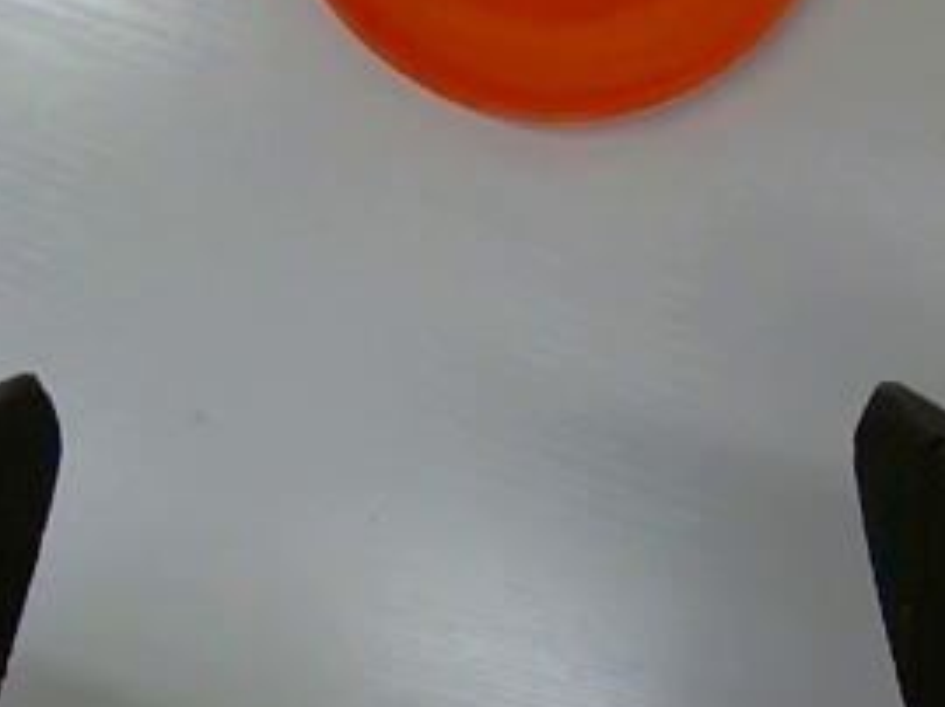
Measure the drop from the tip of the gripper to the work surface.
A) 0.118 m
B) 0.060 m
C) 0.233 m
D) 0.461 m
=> C
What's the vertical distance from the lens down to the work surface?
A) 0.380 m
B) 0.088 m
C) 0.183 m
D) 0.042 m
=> A
